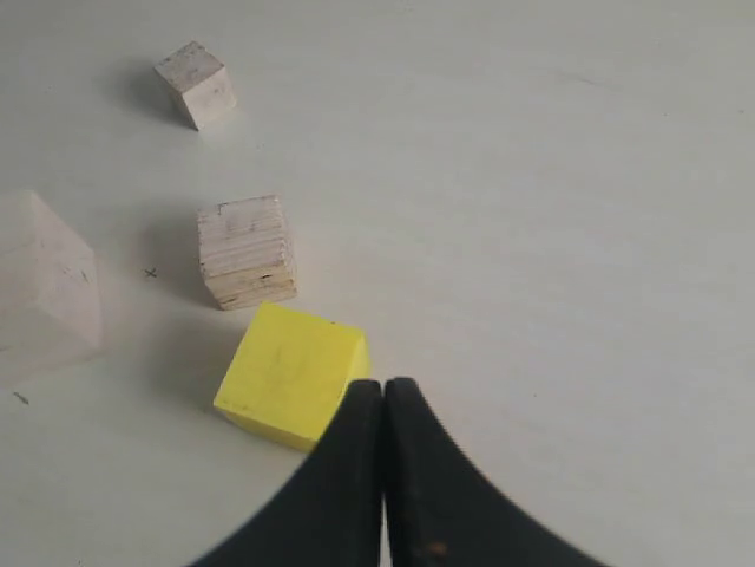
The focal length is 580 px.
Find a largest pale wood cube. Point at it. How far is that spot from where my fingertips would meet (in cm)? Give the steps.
Where the fingertips would meet: pixel (383, 423), depth ≈ 12.0 cm
Largest pale wood cube: pixel (43, 291), depth ≈ 31.0 cm
Forward = object depth - fingertip depth = 31.0 - 12.0 = 19.0 cm
Right of the fingertips ≈ -17.7 cm
Down from the fingertips ≈ -1.7 cm
Straight-line distance = √(forward² + right² + down²) = √(19.0² + (-17.7)² + (-1.7)²) = 26.0 cm
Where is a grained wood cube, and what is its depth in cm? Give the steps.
Location: (245, 251)
Opposite edges: (200, 262), (290, 244)
Size in the image = √((290 - 200)² + (262 - 244)²) = 92 px
True size ≈ 5.3 cm
Distance = focal length · true size / size in the image = 580 · 5.3 / 92 = 33.4 cm
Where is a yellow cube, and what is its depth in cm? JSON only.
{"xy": [293, 373], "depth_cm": 29.5}
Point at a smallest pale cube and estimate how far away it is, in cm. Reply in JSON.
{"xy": [197, 82], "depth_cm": 41.8}
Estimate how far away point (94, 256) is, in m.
0.401
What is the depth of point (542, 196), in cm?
40.6
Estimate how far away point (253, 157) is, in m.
0.436
